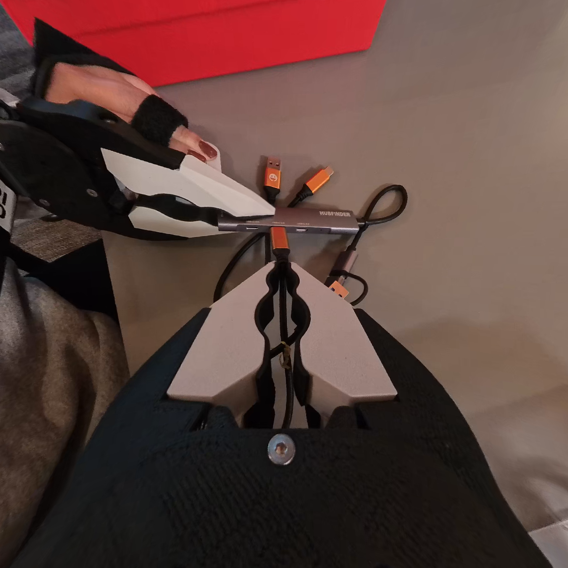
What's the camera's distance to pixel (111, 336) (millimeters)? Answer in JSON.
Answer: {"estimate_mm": 254}
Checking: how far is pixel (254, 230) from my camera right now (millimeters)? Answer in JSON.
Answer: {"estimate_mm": 169}
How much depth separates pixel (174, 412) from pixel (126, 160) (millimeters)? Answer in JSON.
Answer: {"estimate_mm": 71}
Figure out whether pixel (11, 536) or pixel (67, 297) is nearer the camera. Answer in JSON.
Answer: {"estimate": "pixel (11, 536)"}
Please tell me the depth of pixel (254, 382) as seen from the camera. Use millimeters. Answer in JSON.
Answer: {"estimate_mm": 70}
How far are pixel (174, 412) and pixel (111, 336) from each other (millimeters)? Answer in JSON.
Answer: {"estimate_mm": 250}
